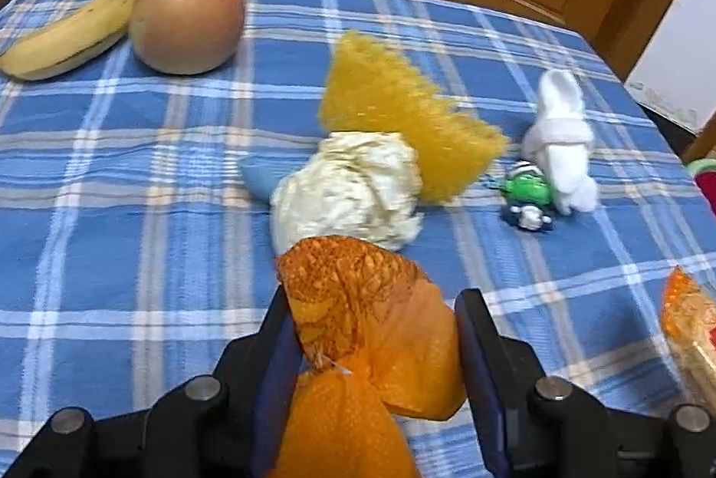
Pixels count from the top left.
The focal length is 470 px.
To crop this photo so the banana is cut out but the white cloth toy at (559, 143) stays in, which side should be trimmed: left or right?
1: left
2: right
1

From the camera's angle, does the banana head right if it's pushed at the white cloth toy at (559, 143)?
1: no
2: yes
2

Is the small green toy at (525, 188) lost if only the right half of the frame is kept?
1: yes
2: no
2

If a waterline drawn on the image rose steadily from its bottom edge, which of the white cloth toy at (559, 143) or the banana would it reach last?
1: the banana
2: the white cloth toy
1

